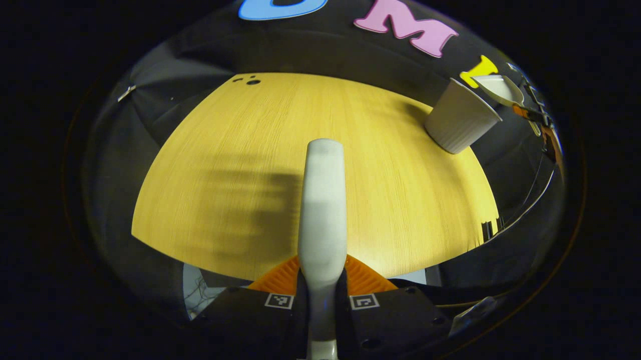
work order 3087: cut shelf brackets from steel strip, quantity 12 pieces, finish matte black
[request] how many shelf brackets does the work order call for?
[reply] it calls for 12 pieces.
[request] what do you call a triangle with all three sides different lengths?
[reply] a scalene triangle
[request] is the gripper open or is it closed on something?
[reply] closed on something
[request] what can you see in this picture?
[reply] a wooden table, a pale cup-like container, colourful letters at the back, and a gripper with orange parts holding a smooth pale object.
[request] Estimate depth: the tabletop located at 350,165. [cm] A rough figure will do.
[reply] 32 cm.
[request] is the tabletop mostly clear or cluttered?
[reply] mostly clear
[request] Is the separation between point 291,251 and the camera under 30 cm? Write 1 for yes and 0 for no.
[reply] 1
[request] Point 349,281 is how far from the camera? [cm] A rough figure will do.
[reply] That's 9 cm.
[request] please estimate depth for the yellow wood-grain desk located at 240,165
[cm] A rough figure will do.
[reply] 28 cm or so.
